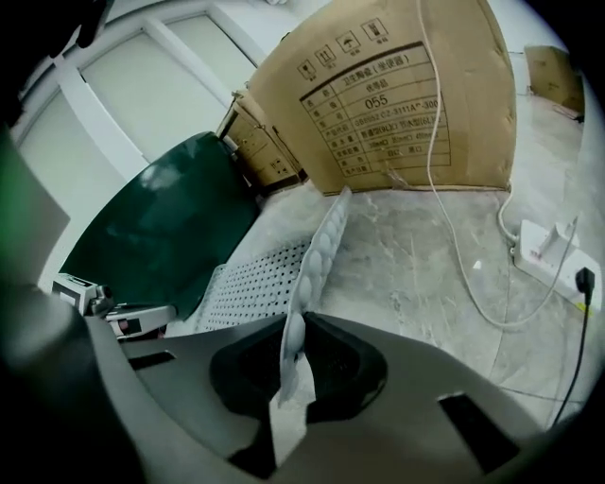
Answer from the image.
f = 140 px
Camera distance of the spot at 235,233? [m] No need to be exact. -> approximately 0.69 m
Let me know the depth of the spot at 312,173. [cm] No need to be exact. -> approximately 45 cm
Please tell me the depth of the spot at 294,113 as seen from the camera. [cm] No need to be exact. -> approximately 29 cm
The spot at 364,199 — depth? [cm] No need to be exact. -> approximately 39 cm
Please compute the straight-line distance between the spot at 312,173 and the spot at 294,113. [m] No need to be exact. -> approximately 0.19 m
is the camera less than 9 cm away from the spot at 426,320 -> nope
